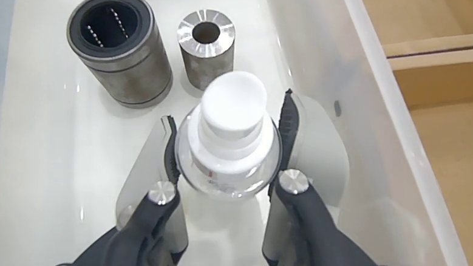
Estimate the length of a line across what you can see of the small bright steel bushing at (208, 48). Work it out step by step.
True size ≈ 3.6 cm
Opposite edges: (181, 55), (234, 42)
Size in pixels = sqrt((234 - 181)^2 + (55 - 42)^2) = 55 px
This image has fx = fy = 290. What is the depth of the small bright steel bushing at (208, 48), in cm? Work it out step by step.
Depth = focal length * true size / size in pixels = 290 * 3.6 / 55 = 19.0 cm
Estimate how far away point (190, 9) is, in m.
0.259
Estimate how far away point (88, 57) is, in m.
0.160
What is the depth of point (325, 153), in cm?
10.1
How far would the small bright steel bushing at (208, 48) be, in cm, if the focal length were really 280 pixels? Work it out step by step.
Depth = focal length * true size / size in pixels = 280 * 3.6 / 55 = 18.3 cm
